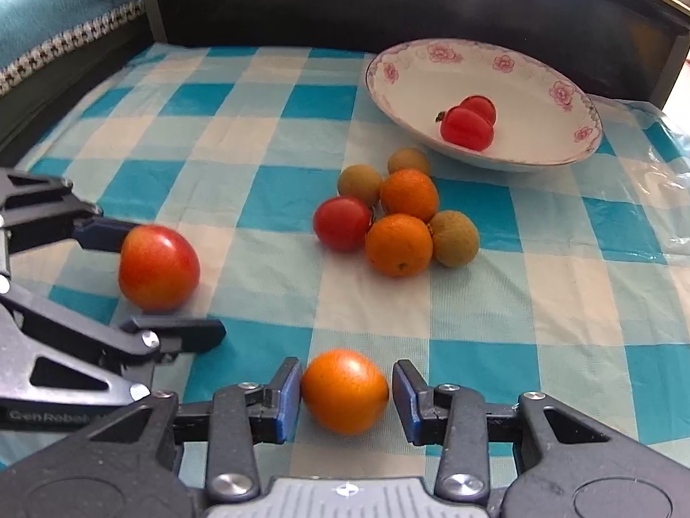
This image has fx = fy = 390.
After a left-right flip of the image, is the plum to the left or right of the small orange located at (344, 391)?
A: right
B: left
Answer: A
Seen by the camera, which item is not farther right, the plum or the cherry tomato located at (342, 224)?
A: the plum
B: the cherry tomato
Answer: A
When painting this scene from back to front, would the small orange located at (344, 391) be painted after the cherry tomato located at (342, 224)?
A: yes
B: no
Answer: A
